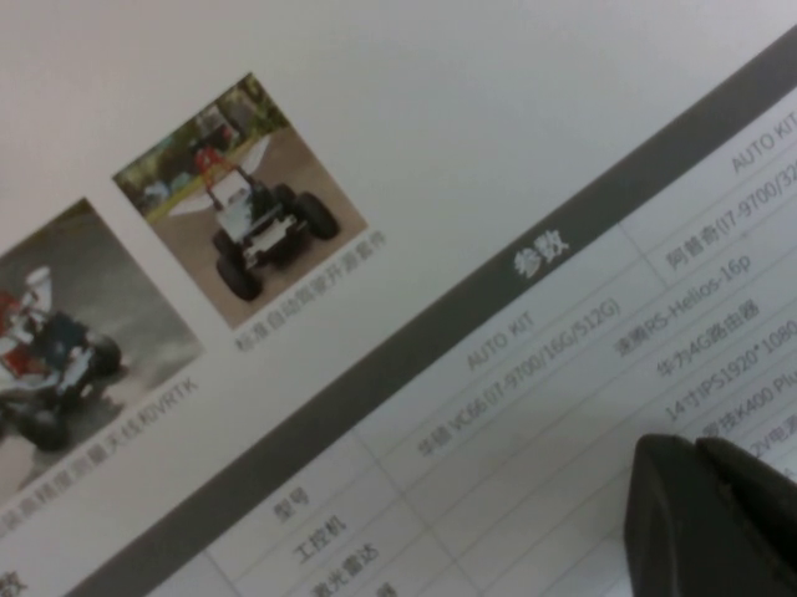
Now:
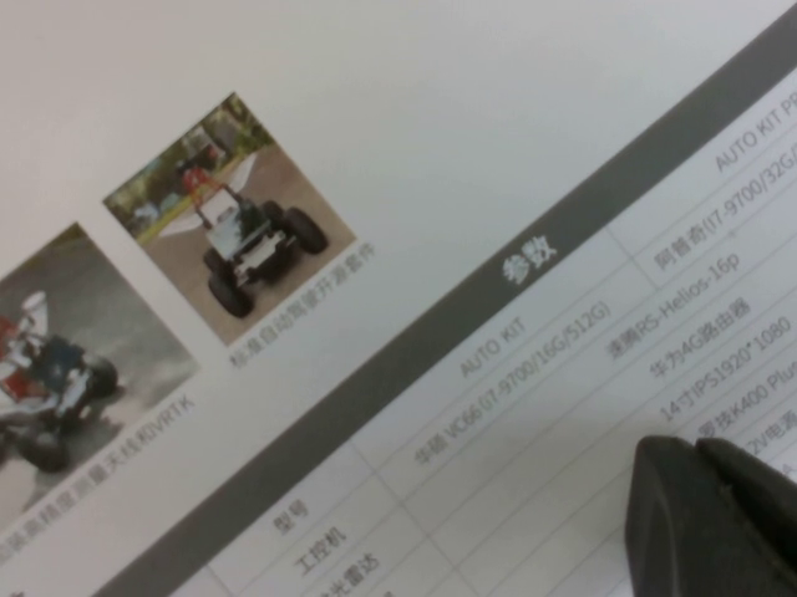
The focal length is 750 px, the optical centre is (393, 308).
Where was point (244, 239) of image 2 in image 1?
[255, 222]
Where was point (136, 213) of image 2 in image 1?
[146, 191]
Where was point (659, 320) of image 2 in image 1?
[668, 319]
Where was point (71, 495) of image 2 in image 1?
[69, 475]
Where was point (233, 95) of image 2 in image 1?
[249, 75]
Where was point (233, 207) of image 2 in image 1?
[245, 188]
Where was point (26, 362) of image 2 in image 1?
[28, 338]
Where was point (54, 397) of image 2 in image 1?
[55, 374]
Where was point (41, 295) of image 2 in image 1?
[46, 270]
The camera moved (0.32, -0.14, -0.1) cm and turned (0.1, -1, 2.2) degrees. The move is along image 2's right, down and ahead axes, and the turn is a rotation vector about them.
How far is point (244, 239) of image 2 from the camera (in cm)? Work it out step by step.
In image 1: (255, 222)
Lens distortion: small
With the camera's turn undone = (255, 222) rotated by (-0.1, 1, -2.2) degrees = (265, 229)
Disparity in x = 265 - 244 = 21 px
Pixels from centre = 265 - 393 = -128 px
Depth = (focal length * move right - pixels from centre * move ahead) / disparity = (750 * 0.32 - (-128) * (-0.1)) / 21 = (240 - 12.8) / 21 = 227.2 / 21 = 10.8 cm
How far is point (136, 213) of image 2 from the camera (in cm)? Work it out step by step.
In image 1: (146, 191)
Lens distortion: small
With the camera's turn undone = (146, 191) rotated by (-0.1, 1, -2.2) degrees = (156, 202)
Disparity in x = 156 - 136 = 20 px
Pixels from centre = 156 - 393 = -237 px
Depth = (focal length * move right - pixels from centre * move ahead) / disparity = (750 * 0.32 - (-237) * (-0.1)) / 20 = (240 - 23.7) / 20 = 216.3 / 20 = 10.8 cm
